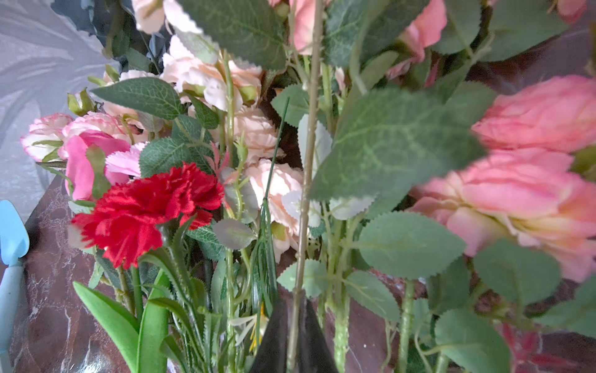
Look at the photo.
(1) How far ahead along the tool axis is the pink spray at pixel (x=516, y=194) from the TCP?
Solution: about 1.4 centimetres
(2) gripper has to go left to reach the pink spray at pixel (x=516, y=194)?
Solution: no
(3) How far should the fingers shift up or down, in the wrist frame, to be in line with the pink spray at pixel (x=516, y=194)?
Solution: up by 4.7 centimetres
